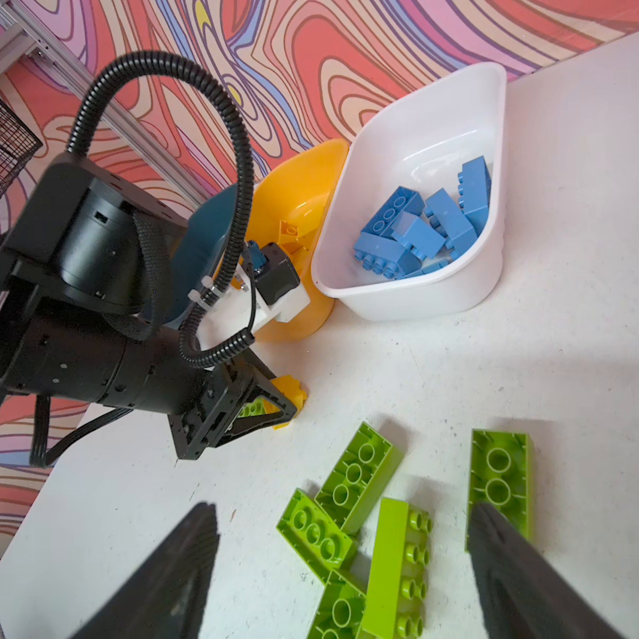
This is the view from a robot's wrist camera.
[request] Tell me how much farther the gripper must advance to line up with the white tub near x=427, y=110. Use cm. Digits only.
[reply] 38.2
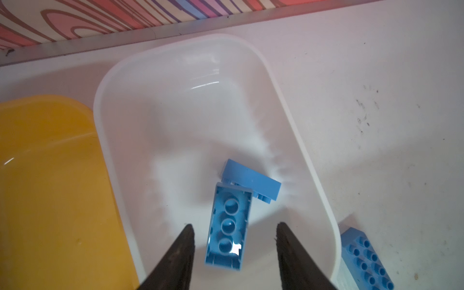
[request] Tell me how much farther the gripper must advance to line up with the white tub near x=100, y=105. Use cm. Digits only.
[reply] 7.4
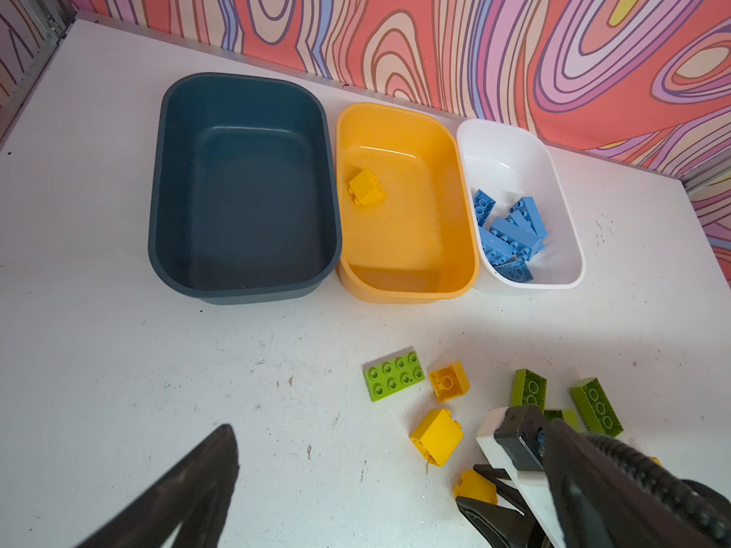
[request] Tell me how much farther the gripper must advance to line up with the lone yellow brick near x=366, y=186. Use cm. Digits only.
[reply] 33.2
